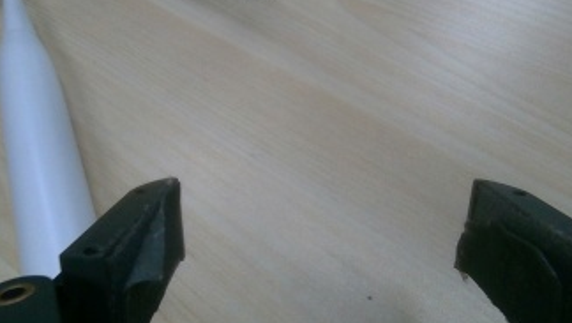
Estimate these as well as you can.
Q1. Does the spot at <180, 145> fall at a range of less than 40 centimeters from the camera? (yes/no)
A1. yes

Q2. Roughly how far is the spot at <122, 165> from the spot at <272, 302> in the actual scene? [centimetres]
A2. roughly 8.7 centimeters

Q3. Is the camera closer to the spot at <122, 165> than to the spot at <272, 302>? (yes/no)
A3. no

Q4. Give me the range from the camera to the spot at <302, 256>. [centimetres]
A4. The camera is 14.0 centimeters from the spot at <302, 256>.

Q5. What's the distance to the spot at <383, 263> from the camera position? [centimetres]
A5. It's 13.7 centimeters away.

